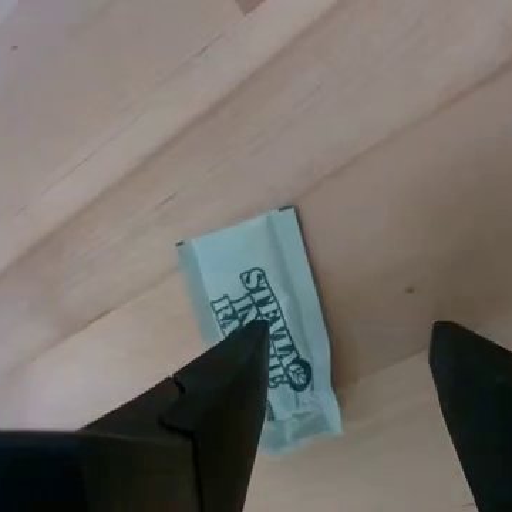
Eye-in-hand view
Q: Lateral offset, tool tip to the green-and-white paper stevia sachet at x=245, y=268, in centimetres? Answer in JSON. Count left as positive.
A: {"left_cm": 2.4}
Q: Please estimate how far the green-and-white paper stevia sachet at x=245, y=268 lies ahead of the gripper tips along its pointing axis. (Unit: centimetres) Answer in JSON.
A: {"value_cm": 2.1}
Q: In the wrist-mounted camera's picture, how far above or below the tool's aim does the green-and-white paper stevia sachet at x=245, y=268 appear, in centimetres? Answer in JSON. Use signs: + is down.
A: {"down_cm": -1.1}
